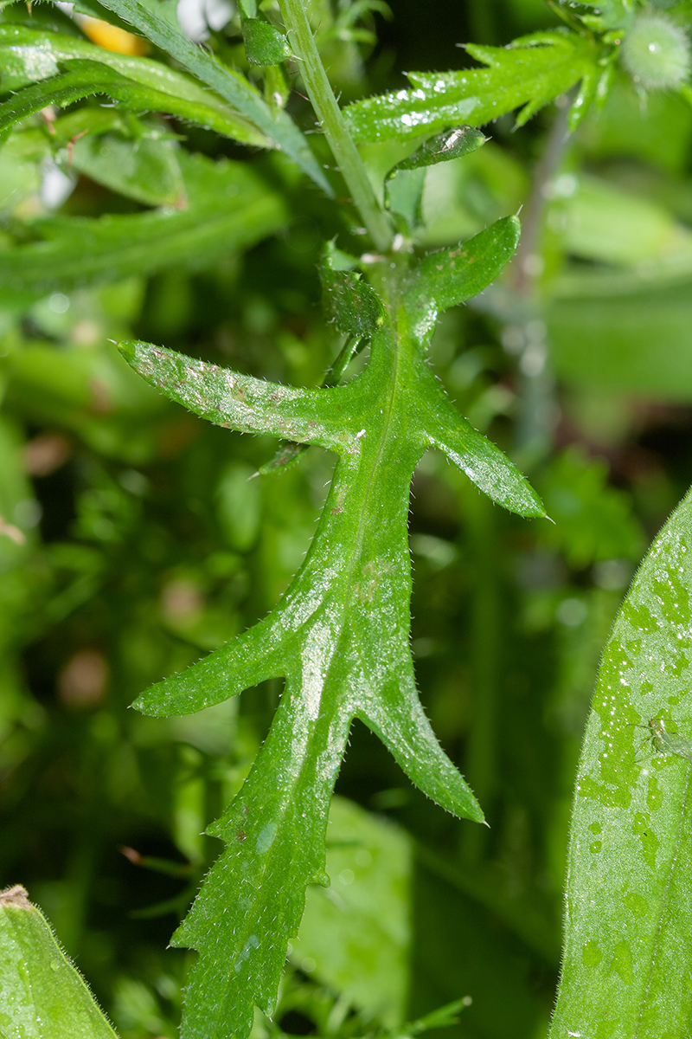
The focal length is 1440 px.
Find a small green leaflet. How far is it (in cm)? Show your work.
Location: (478, 87)
Edges: (349, 129), (599, 50)
Size in the image = √((599 − 349)² + (129 − 50)²) = 262 px
Physical size ≈ 3.0 cm
Distance = focal length × physical size ÷ size in the image = 1440 × 3.0 ÷ 262 = 16.5 cm
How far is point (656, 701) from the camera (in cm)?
15.9
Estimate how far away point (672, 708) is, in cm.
15.9
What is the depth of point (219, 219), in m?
0.213
